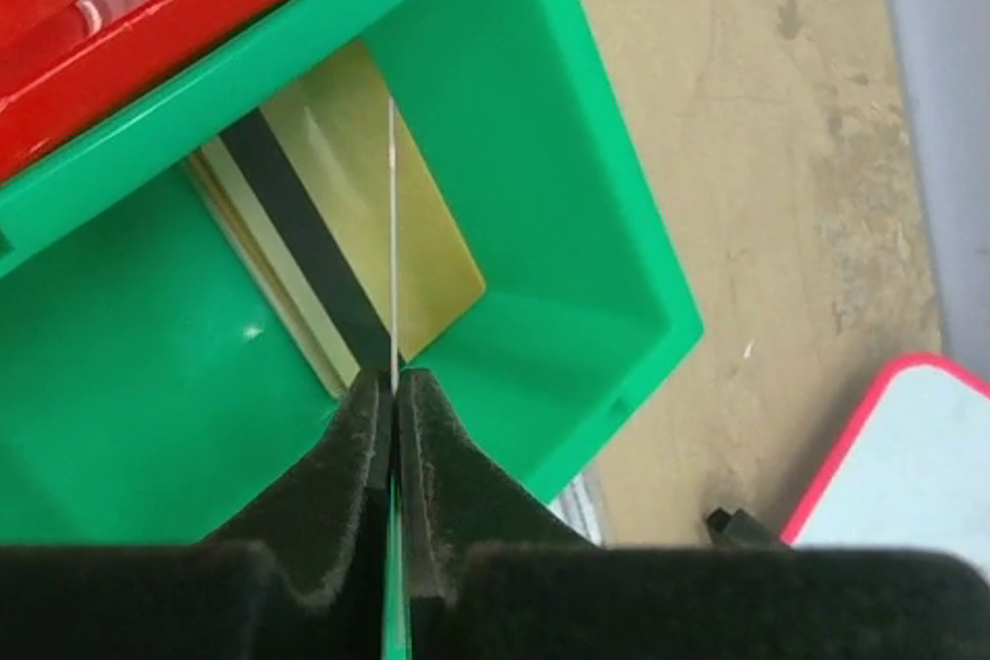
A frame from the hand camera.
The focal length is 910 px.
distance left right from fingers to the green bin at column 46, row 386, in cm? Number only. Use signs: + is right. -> -8.2
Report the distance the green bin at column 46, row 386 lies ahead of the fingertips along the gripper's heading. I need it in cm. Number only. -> 3.3
